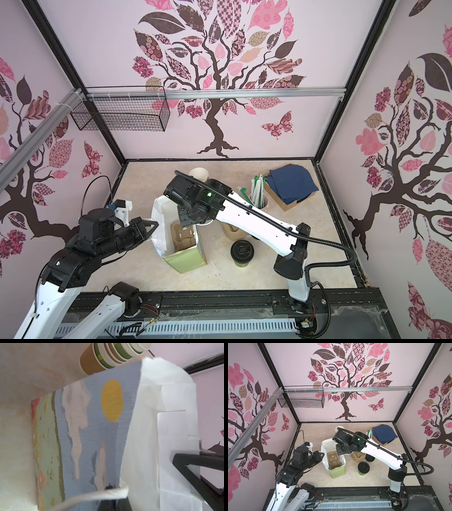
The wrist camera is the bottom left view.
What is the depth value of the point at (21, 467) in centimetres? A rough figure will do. Approximately 28 centimeters.
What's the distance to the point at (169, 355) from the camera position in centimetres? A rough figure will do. Roughly 79 centimeters from the viewpoint.
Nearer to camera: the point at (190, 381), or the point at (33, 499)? The point at (190, 381) is nearer.
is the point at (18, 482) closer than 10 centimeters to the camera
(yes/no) No.
